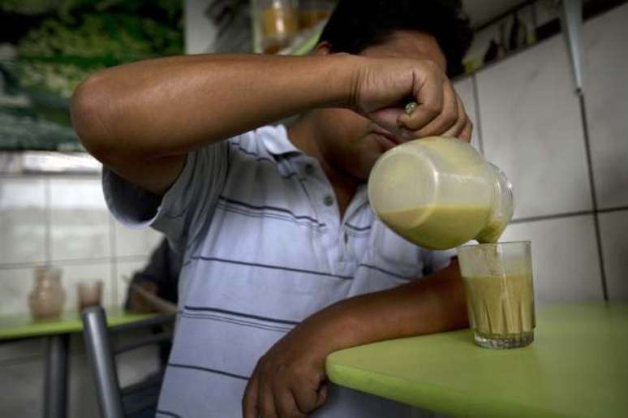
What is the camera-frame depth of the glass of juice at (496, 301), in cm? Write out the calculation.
Opposite edges: (498, 242), (497, 348)
Real size across the line of sight ≈ 10.9 cm
Apparent size = √((498 - 497)² + (348 - 242)²) = 106 px
Focal length ≈ 490 px
Distance from the camera = focal length · real size / apparent size = 490 · 10.9 / 106 = 50.4 cm
